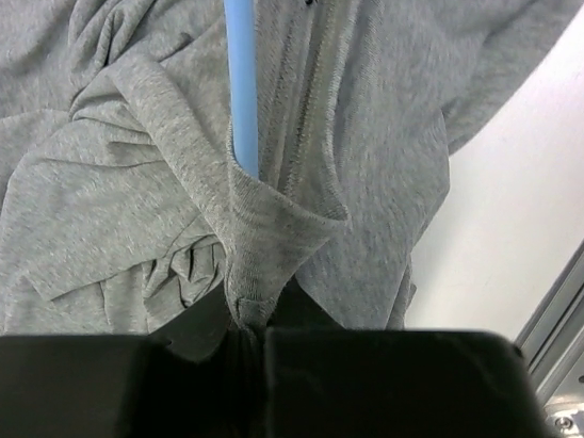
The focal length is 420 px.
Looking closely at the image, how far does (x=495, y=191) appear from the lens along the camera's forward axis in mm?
255

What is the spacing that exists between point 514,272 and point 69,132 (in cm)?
30.1

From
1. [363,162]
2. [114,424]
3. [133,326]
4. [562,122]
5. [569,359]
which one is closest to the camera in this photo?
[114,424]

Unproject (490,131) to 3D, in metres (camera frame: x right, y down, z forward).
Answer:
(0.116, -0.051, 0.246)

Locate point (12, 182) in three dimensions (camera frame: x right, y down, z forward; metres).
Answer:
(-0.210, -0.027, 0.302)

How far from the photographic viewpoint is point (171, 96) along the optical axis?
22.6cm

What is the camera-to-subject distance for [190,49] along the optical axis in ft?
0.794

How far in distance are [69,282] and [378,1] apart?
29.2cm

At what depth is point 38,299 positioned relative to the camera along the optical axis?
0.343 meters

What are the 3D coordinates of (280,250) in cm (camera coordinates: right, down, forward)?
(-0.3, 0.7, 9.5)

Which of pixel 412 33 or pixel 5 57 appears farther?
pixel 5 57

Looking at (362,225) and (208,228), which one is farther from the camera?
(208,228)

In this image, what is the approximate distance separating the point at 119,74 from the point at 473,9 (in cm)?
19.8

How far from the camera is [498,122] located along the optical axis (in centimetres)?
24.4

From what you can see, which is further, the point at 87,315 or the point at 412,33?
the point at 87,315

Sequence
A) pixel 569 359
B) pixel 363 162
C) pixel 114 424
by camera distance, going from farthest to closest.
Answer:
pixel 569 359 > pixel 363 162 > pixel 114 424

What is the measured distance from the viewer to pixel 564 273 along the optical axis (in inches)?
10.22

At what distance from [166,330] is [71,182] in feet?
0.809

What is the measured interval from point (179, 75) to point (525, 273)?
244 millimetres

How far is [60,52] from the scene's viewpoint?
275mm

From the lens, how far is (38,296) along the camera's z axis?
34.1cm

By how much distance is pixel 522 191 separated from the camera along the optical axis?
0.251 m

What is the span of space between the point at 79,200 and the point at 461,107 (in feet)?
0.850
